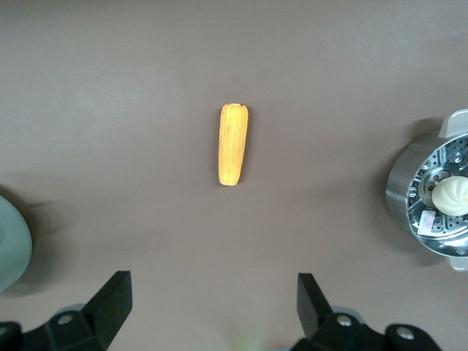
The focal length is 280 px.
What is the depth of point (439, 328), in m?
0.671
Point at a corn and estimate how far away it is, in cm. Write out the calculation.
Location: (234, 143)
Edge pixels: (228, 185), (235, 103)
Size in pixels = sqrt((235 - 228)^2 + (185 - 103)^2) = 82 px
Actual size ≈ 15.5 cm
Distance = focal length * actual size / size in pixels = 280 * 15.5 / 82 = 52.9 cm
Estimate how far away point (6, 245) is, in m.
0.569
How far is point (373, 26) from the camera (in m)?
0.517
